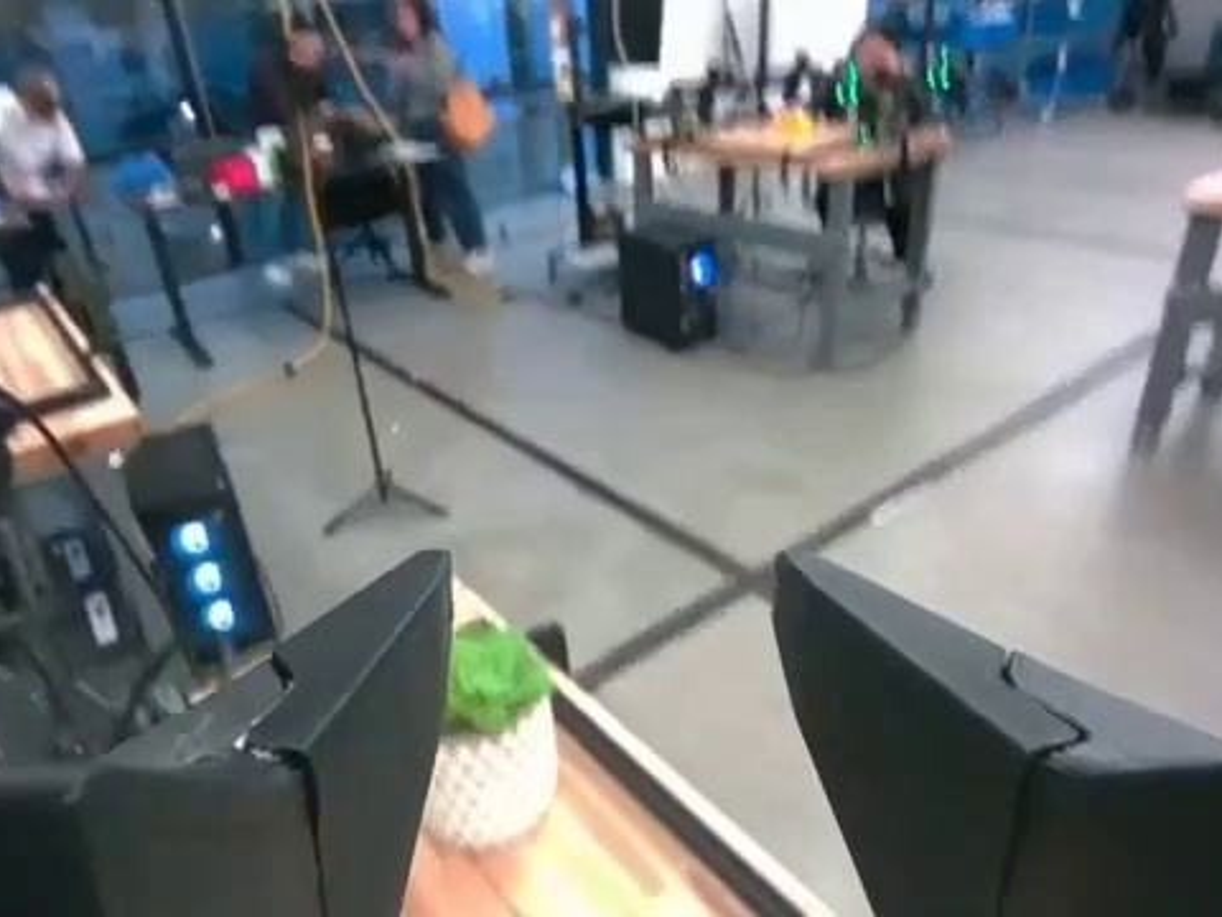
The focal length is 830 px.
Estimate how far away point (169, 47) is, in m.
4.454
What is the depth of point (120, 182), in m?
4.315
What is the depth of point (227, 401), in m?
3.862
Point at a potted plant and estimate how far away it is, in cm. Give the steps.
Position in the image: (492, 790)
Opposite edges: (483, 846), (518, 632)
Span in the image = sqrt((518 - 483)^2 + (846 - 632)^2) = 217 px
True span ≈ 17.7 cm
Depth = focal length * true span / span in the image = 830 * 17.7 / 217 = 67.7 cm
